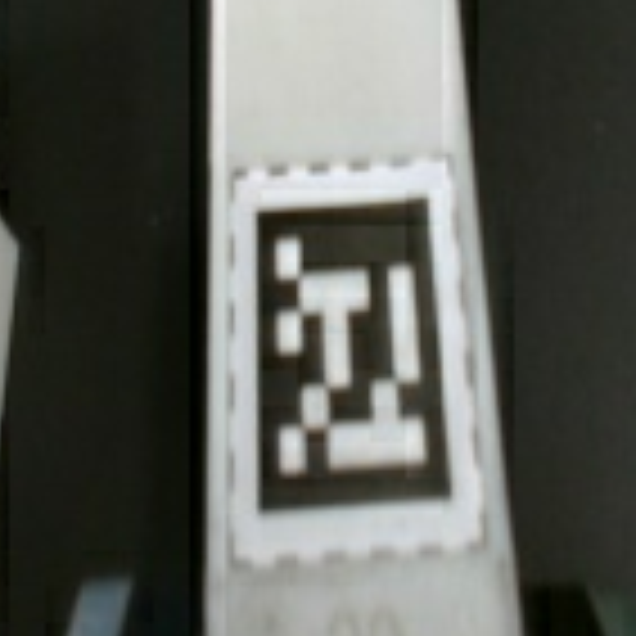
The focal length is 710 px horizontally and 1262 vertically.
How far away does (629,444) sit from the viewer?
102mm

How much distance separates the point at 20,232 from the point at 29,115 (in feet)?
0.05

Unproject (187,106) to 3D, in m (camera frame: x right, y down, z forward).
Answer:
(-0.024, -0.022, 0.128)

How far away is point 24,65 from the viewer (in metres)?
0.14

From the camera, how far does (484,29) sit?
0.12 m

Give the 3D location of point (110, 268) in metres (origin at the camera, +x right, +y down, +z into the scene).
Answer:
(-0.036, -0.005, 0.122)

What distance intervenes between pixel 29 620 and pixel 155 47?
6.0 centimetres

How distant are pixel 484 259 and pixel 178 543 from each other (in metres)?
0.05

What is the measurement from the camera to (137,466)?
11.3cm

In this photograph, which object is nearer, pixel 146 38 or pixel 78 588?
pixel 78 588

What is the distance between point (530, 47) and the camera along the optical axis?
0.391 feet

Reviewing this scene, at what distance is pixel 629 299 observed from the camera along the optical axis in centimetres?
10.7

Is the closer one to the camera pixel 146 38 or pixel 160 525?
pixel 160 525

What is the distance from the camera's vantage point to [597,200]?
111mm

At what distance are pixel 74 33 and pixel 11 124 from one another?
0.050 feet

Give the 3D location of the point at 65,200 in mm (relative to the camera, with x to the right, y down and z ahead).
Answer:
(-45, -12, 127)

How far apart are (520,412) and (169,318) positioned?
0.06m

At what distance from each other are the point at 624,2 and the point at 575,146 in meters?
0.02

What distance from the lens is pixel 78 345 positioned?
120mm

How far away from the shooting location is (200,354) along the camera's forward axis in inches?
4.55
